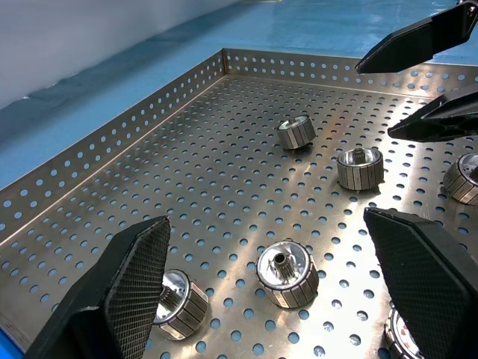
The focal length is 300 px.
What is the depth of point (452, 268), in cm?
6.4
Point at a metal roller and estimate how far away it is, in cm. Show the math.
Position in the image: (286, 272)
Opposite edges: (272, 244), (303, 305)
Span in pixels = sqrt((303 - 272)^2 + (305 - 244)^2) = 68 px
True span ≈ 4.0 cm
Depth = focal length * true span / span in pixels = 300 * 4.0 / 68 = 17.6 cm
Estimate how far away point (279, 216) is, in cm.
23.3
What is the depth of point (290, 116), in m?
0.343
